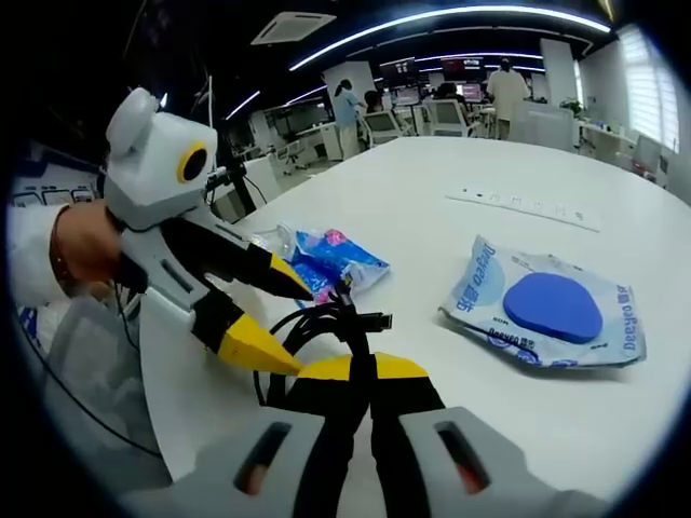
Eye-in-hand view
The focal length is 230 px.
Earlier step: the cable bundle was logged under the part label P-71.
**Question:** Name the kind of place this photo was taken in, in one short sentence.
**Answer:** It was taken in an open-plan office.

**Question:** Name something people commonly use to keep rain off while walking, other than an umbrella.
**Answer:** A raincoat

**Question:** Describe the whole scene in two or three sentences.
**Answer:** Two grippers with yellow-tipped black fingers are working around a bundle of black cable on a white table. A blue and pink plastic packet lies behind the cable, and a soft white and blue package sits to the right. In the background, a few people are standing or sitting among desks, chairs and monitors.

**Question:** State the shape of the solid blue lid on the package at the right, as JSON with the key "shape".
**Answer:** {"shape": "oval"}

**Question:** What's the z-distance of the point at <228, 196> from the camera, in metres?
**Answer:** Roughly 1.64 metres

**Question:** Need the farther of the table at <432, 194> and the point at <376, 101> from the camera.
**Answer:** The point at <376, 101>

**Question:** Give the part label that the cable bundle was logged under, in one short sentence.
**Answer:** The cable bundle was logged under P-71.

